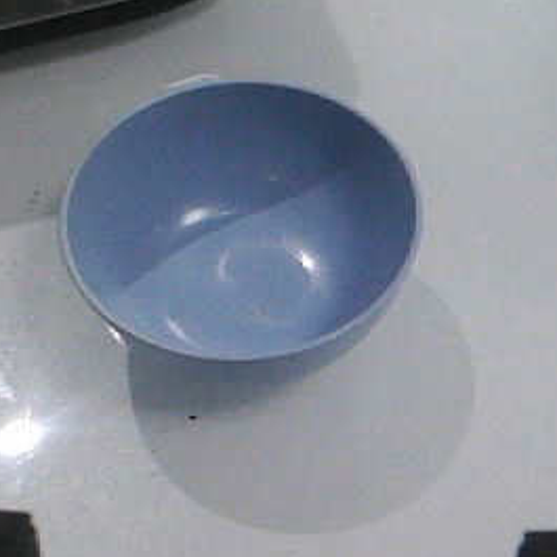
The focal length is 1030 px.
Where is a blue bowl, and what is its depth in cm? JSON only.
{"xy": [242, 221], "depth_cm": 43.8}
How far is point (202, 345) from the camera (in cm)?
41.3
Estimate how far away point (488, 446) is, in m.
0.389
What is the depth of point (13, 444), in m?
0.392
